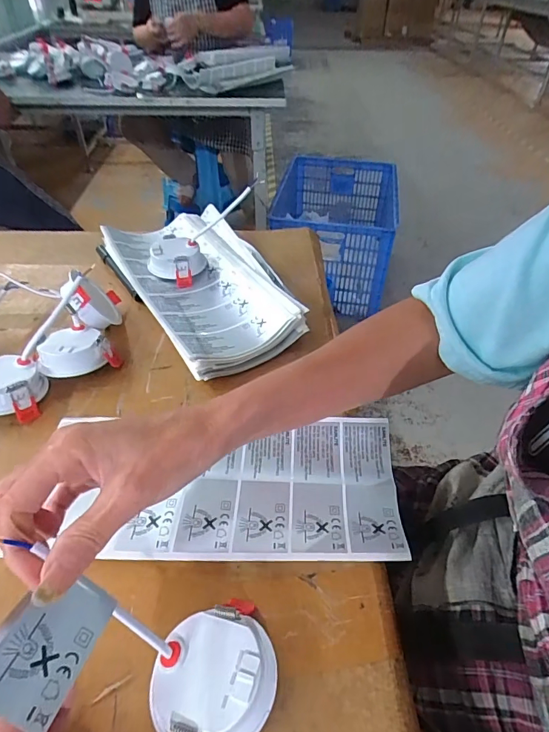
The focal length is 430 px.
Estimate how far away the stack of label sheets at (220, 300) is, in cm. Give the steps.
Endpoints: (100, 227), (307, 329)
Actual size ~ 28.6 cm
Size in pixels = sqrt((307 - 100)**2 + (329 - 227)**2) = 231 px
Distance = focal length * actual size / size in pixels = 430 * 28.6 / 231 = 53.2 cm
